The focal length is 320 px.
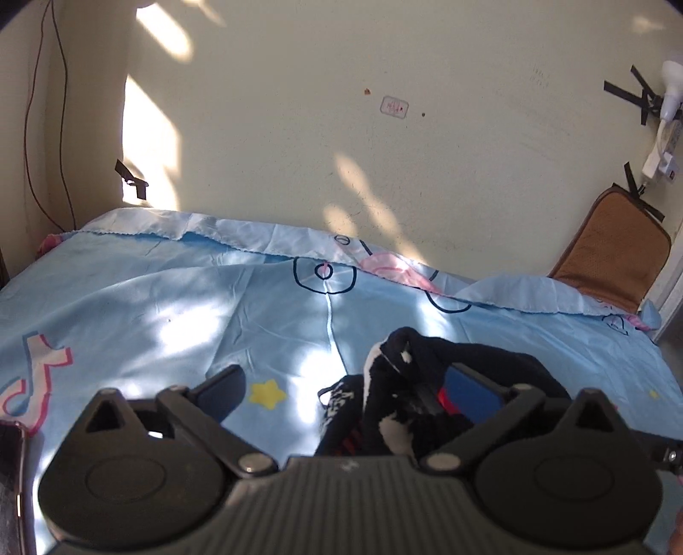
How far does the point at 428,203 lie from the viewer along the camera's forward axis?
0.42m

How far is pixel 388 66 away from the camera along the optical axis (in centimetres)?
31.2

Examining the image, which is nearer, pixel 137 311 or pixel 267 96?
pixel 137 311

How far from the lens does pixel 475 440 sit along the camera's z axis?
6.7cm

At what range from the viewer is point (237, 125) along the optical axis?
349 mm

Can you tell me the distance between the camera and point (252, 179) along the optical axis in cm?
39.2

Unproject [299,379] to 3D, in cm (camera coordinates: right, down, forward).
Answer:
(-3.8, 6.5, 23.9)

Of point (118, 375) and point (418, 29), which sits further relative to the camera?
point (418, 29)

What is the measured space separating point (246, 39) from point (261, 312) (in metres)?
0.33

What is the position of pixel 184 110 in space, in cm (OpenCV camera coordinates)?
(-21.7, -24.4, 32.8)

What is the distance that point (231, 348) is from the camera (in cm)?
24.4

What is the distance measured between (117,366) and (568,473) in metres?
0.27

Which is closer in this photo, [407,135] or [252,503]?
[252,503]

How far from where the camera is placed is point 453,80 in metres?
0.32

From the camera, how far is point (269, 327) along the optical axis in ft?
0.91

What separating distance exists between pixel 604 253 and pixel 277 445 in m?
0.58

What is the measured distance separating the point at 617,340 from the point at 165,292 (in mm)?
662

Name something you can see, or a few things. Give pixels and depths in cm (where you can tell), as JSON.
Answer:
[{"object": "small dark navy garment", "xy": [406, 384]}, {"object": "light blue bedsheet", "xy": [171, 308], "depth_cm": 25.9}, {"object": "cream wall", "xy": [342, 128], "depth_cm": 36.0}, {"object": "brown cushion", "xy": [611, 252], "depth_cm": 42.6}]
